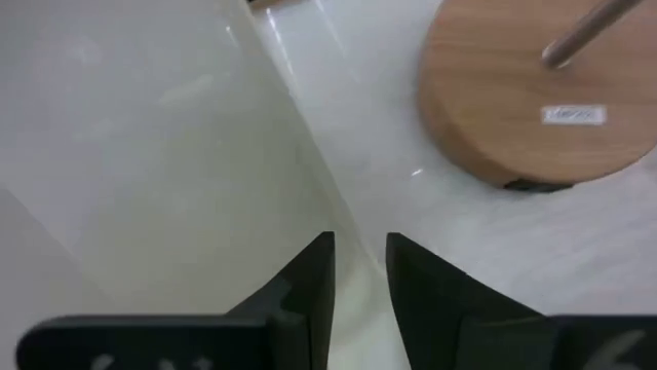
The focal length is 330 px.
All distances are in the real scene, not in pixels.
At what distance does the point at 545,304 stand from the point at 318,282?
0.188m

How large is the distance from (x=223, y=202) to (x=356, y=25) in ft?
0.487

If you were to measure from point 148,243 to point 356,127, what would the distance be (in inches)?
5.85

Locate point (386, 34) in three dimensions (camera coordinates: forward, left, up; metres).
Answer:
(0.224, -0.037, 0.104)

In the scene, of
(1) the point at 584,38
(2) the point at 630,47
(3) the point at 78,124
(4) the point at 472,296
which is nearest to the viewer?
(4) the point at 472,296

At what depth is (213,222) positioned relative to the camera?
205 millimetres

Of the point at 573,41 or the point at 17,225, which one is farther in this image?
the point at 17,225

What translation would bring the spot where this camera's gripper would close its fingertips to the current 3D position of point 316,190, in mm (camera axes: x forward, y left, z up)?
(99, 19, 18)

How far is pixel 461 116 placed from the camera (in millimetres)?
180

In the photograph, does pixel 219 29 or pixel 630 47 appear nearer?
pixel 630 47

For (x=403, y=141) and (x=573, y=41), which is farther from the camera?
(x=403, y=141)

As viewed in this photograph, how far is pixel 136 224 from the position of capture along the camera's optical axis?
20.5cm

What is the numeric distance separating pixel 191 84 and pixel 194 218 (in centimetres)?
8.8

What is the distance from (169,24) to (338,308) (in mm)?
217

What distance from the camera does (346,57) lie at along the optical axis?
0.223m

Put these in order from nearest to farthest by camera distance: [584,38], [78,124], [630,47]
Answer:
[584,38] → [630,47] → [78,124]

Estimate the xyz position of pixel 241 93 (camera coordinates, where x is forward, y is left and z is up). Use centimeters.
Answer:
(21.8, 5.9, 6.2)

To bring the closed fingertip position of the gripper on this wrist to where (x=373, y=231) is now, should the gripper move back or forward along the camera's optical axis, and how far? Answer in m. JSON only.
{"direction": "forward", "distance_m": 0.097}

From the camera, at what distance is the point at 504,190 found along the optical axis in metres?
0.207

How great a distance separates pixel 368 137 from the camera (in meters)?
0.215

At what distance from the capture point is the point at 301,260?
81 mm

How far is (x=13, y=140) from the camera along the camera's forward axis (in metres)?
0.213

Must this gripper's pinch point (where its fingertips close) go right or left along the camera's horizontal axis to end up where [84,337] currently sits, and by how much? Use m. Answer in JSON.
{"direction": "left", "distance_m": 0.036}

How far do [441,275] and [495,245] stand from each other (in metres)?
0.151

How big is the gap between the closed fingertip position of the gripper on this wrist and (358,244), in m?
0.096

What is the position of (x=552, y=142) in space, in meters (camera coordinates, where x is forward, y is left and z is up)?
(0.175, -0.118, 0.024)

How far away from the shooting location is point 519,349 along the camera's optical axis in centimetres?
4.3
